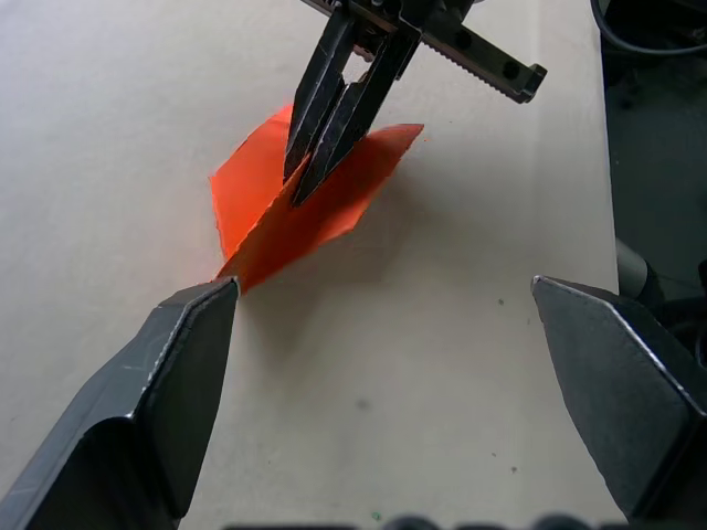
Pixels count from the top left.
Along the optical axis, the spot at (510, 81) lies beyond the spot at (81, 436) by 11 cm.
Measured point to point, the spot at (278, 391) and the spot at (510, 81) are 14 cm apart.
The spot at (136, 52) has a depth from the camera of 22 cm.
Relative to the camera, the spot at (278, 391) sits at a depth of 16 cm.
Between the spot at (215, 161) and the spot at (234, 254), the one lying at greater depth is the spot at (215, 161).
In this image, the depth of the spot at (658, 451) is roughly 6 cm.
